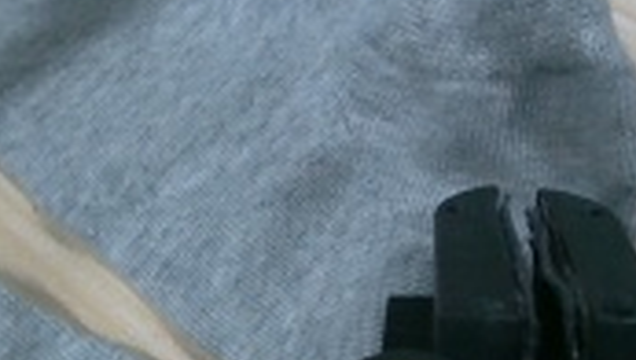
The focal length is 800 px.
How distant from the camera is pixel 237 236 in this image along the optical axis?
0.348ft

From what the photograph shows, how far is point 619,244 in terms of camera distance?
7.9 cm

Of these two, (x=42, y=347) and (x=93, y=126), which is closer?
(x=42, y=347)

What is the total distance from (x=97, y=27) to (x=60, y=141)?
0.021 meters

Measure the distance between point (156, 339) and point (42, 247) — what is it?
2.9 cm

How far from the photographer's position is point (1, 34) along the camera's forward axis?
13.4 centimetres

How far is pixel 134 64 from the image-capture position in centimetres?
13.3

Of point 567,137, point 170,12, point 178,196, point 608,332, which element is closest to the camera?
point 608,332

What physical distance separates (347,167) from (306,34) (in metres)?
0.028

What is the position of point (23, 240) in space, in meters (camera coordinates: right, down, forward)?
(-0.043, 0.009, 0.128)

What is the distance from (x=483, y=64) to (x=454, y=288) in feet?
0.107

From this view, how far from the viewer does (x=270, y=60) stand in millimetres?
125

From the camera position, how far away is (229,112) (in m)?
0.121

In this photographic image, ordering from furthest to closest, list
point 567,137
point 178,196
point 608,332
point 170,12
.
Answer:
point 170,12
point 178,196
point 567,137
point 608,332

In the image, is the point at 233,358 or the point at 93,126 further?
the point at 93,126

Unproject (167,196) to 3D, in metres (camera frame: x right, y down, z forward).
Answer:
(-0.020, 0.002, 0.115)

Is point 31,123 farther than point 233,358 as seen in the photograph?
Yes

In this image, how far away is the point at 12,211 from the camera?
129mm

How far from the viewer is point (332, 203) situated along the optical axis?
10.5cm

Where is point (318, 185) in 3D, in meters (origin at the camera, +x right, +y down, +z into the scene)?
(0.000, 0.001, 0.107)

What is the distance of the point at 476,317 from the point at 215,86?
67 mm

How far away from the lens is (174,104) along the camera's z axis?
0.125 metres
